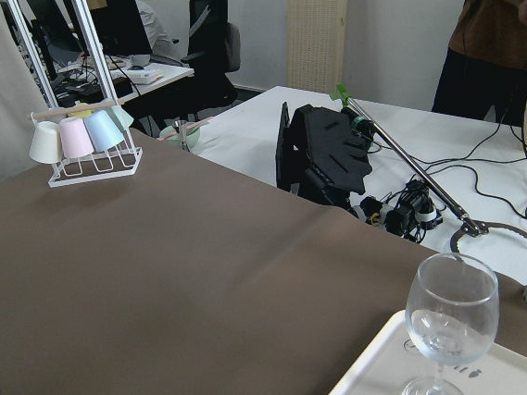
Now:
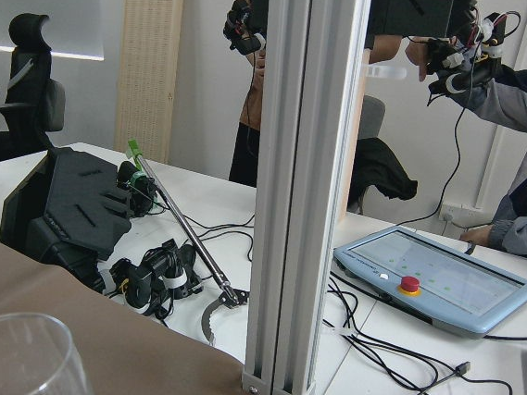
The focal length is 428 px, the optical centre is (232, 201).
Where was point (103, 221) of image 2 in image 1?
[351, 166]
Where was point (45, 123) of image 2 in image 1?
[227, 66]
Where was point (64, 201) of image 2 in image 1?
[321, 153]
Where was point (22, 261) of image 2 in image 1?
[304, 203]
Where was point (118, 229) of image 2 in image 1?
[363, 172]
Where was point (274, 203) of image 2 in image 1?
out of view
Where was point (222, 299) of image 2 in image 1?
[465, 229]
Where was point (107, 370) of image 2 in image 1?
[409, 283]
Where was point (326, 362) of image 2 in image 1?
out of view
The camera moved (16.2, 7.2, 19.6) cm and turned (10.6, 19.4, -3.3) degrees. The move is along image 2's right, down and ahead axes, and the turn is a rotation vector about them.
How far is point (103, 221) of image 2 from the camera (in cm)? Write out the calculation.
Same point in image 1: (351, 166)
Lens distortion: small
Corrected for the turn = (351, 166) rotated by (-10.6, -19.4, 3.3) degrees = (202, 249)
Parallax in x = 202 - 103 = 99 px
Pixels from centre = 202 - 232 = -30 px
Depth = (focal length * move right - pixels from centre * move ahead) / parallax = (428 * 16.2 - (-30) * 19.6) / 99 = (6933.6 - (-588)) / 99 = 7521.6 / 99 = 76.0 cm
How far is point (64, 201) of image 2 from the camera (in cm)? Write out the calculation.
Same point in image 1: (321, 153)
Lens distortion: small
Corrected for the turn = (321, 153) rotated by (-10.6, -19.4, 3.3) degrees = (174, 234)
Parallax in x = 174 - 64 = 110 px
Pixels from centre = 174 - 232 = -58 px
Depth = (focal length * move right - pixels from centre * move ahead) / parallax = (428 * 16.2 - (-58) * 19.6) / 110 = (6933.6 - (-1136.8)) / 110 = 8070.4 / 110 = 73.4 cm
